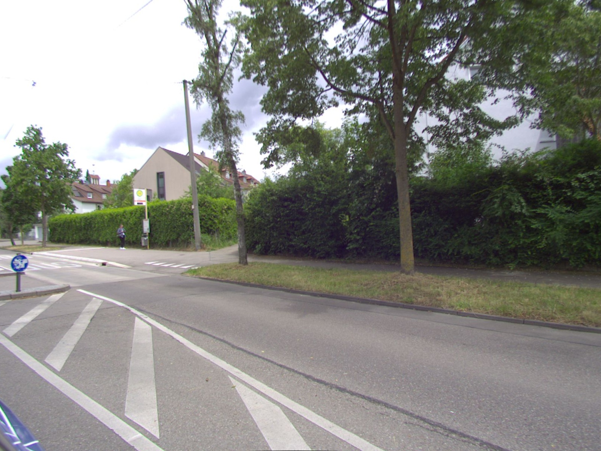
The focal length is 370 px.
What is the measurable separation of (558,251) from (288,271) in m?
7.63

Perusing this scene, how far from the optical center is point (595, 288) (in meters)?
7.69

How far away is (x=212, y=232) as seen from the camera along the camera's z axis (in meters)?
21.8

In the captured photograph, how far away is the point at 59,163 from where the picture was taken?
102ft

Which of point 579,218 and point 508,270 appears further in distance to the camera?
point 508,270

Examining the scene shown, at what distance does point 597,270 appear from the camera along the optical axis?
919 cm

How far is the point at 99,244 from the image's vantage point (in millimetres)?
31946

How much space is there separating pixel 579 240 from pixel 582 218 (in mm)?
540

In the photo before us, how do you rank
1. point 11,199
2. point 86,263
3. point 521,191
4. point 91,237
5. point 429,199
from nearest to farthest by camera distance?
point 521,191
point 429,199
point 86,263
point 91,237
point 11,199

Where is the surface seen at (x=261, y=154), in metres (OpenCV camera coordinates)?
(-1.11, -1.98, 10.73)

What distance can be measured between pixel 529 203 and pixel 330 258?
682 cm

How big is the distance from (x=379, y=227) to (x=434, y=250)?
2.00 meters

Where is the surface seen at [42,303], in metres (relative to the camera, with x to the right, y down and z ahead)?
(-6.29, 1.85, 9.10)

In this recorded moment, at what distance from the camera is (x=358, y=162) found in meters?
13.9

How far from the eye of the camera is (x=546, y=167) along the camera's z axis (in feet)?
33.2

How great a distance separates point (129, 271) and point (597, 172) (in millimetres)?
17026

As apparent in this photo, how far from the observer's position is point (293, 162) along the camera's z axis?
15102mm

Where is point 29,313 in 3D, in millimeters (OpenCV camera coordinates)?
(-5936, 1873, 8163)

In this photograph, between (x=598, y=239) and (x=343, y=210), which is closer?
(x=598, y=239)

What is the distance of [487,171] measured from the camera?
10.8m

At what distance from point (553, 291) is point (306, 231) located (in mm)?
8811

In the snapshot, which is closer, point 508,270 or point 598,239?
point 598,239

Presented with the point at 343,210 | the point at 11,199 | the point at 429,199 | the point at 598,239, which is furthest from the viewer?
the point at 11,199
